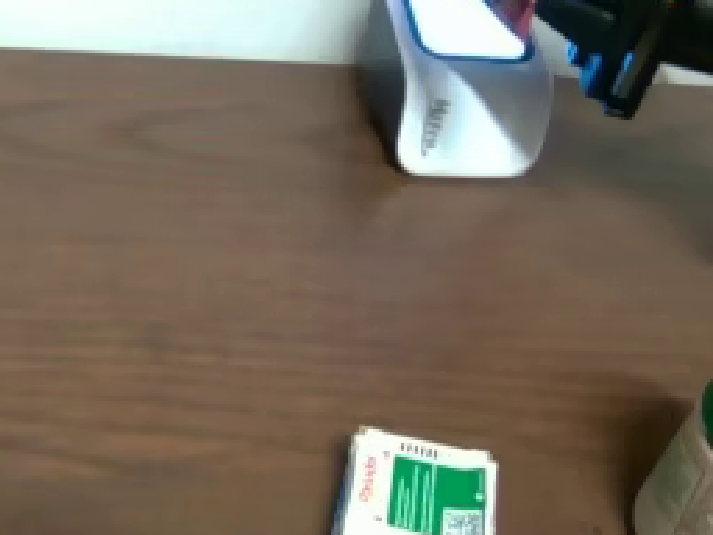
Query: Given pixel (385, 51) and pixel (171, 486), return the one closer to the camera. Answer in JSON.
Result: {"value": "pixel (171, 486)"}
Query: Give me the range from the camera to pixel (254, 210). Use mm. Roughly is fine. Answer in JSON.
Result: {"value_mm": 482}
Query: What's the distance to pixel (711, 32) from the camera position in mm? Roughly is fine. Answer in JSON.
Result: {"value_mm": 432}
Query: Can you tell how far pixel (62, 305) is from the camera in mm? Roughly is fine. Answer in JSON.
Result: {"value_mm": 392}
Query: What's the z-distance of pixel (121, 397) from the camera in mm? Roughly is fine. Answer in JSON.
Result: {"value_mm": 356}
Query: How far is pixel (218, 73) from me, looking through this camera in mm? Roughly is fine. Answer in JSON.
Result: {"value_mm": 598}
Query: What's the as-the-crow-flies distance from pixel (385, 51) to pixel (121, 397) in mm? Roughly is fine. Answer in JSON.
Result: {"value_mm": 287}
